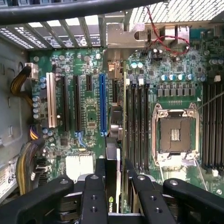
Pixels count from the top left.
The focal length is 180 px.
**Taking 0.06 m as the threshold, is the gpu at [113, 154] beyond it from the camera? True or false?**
True.

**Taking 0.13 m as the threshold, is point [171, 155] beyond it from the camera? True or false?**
True.

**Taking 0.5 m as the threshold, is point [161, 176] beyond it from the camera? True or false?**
False.

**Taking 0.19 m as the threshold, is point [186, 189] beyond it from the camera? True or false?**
False.

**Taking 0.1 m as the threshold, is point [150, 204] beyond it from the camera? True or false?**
False.

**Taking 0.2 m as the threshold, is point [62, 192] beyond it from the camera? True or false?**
False.

